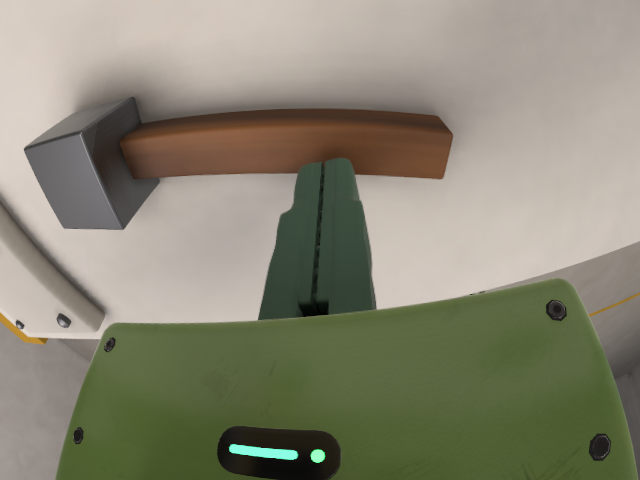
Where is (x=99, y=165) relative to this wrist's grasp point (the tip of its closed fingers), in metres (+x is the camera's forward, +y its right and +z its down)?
(-0.025, -0.114, 0.001)

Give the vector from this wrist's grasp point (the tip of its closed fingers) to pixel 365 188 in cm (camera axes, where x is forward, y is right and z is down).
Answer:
(3.3, 2.2, 0.7)

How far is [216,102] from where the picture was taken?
0.14 meters

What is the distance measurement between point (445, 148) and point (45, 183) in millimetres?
219

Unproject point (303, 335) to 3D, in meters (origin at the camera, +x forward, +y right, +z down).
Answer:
(0.049, -0.003, 0.016)

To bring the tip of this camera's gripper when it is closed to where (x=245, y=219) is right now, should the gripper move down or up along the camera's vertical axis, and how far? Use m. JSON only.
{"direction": "down", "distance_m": 0.024}

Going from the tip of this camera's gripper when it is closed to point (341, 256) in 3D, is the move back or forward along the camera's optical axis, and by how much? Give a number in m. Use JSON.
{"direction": "back", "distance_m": 0.064}

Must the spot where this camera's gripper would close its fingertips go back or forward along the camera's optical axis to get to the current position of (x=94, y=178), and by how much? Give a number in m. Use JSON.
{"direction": "back", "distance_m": 0.024}

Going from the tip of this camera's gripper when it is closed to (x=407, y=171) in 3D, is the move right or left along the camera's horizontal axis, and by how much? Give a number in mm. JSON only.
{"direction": "right", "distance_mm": 37}

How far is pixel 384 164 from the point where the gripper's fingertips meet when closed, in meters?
0.03

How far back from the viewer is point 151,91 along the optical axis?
0.13 metres

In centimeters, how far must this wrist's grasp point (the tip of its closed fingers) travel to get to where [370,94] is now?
4.1

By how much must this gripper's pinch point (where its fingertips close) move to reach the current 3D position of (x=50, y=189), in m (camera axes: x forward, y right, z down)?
(-0.020, -0.163, 0.008)

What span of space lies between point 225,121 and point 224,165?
2.2cm

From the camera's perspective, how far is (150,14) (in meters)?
0.10

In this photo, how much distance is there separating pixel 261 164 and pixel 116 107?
0.09 m

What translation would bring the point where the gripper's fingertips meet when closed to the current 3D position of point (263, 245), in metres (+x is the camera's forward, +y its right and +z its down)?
(0.071, -0.046, 0.042)

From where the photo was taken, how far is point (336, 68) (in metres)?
0.13

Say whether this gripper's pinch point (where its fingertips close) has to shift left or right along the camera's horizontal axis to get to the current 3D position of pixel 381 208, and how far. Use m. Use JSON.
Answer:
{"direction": "right", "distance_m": 0.034}

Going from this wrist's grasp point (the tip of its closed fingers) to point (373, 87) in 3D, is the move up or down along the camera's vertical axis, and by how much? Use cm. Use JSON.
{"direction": "up", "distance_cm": 3.8}
